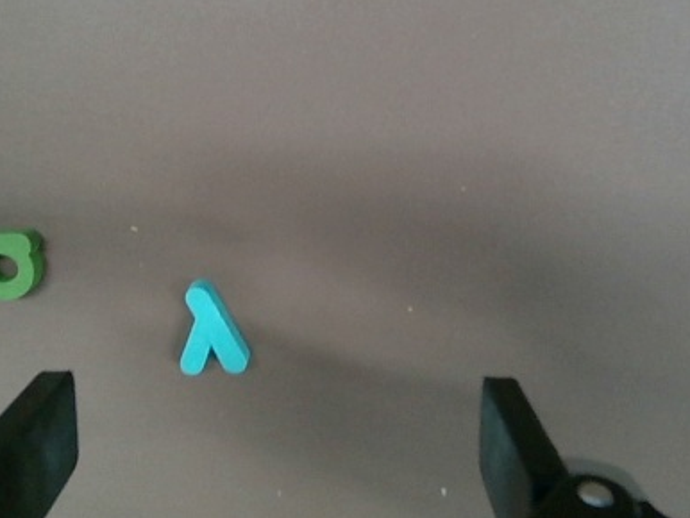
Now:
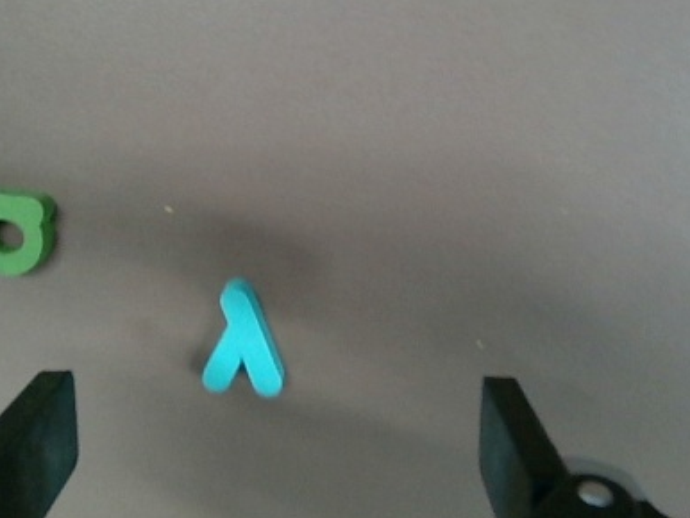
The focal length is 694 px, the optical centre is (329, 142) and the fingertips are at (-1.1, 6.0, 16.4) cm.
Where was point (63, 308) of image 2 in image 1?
[57, 321]
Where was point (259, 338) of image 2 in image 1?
[223, 327]
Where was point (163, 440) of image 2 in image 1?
[155, 421]
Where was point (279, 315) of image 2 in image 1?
[240, 305]
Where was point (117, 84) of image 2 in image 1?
[77, 131]
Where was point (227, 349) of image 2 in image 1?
[197, 339]
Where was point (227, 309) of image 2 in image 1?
[193, 307]
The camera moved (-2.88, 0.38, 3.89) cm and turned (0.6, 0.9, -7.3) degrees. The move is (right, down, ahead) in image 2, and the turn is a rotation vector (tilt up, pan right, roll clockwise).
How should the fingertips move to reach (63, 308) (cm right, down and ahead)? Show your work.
In image 1: (57, 321)
Lens distortion: small
Corrected for the turn = (57, 321) rotated by (-0.6, -0.9, 7.3) degrees = (22, 293)
Disparity in x = 22 − 63 = -41 px
Pixels from centre = 22 − 329 = -307 px
Depth = (focal length × move right − pixels from centre × move ahead) ÷ disparity = (694 × (-2.88) − (-307) × 3.89) ÷ (-41) = (-1998.72 − (-1194.23)) ÷ (-41) = -804.49 ÷ (-41) = 19.6 cm
Right of the camera = (x − centre x) × depth ÷ focal length = (63 − 329) × 19.6 ÷ 694 = -7.5 cm
Down from the camera = (y − centre y) × depth ÷ focal length = (308 − 142) × 19.6 ÷ 694 = 4.7 cm
From the fingertips = (right, down, depth) − fingertips = (-7.5, 4.7, 19.6) − (-1.1, 6.0, 16.4) = (-6.4, -1.3, 3.2) cm
Between the fingers? no
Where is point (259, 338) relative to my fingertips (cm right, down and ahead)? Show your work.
In image 1: (223, 327)
Lens distortion: small
Corrected for the turn = (223, 327) rotated by (-0.6, -0.9, 7.3) degrees = (188, 320)
Disparity in x = 188 − 259 = -71 px
Pixels from centre = 188 − 329 = -141 px
Depth = (focal length × move right − pixels from centre × move ahead) ÷ disparity = (694 × (-2.88) − (-141) × 3.89) ÷ (-71) = (-1998.72 − (-548.49)) ÷ (-71) = -1450.23 ÷ (-71) = 20.4 cm
Right of the camera = (x − centre x) × depth ÷ focal length = (259 − 329) × 20.4 ÷ 694 = -2.1 cm
Down from the camera = (y − centre y) × depth ÷ focal length = (338 − 142) × 20.4 ÷ 694 = 5.8 cm
From the fingertips = (right, down, depth) − fingertips = (-2.1, 5.8, 20.4) − (-1.1, 6.0, 16.4) = (-1.0, -0.2, 4.0) cm
Between the fingers? no
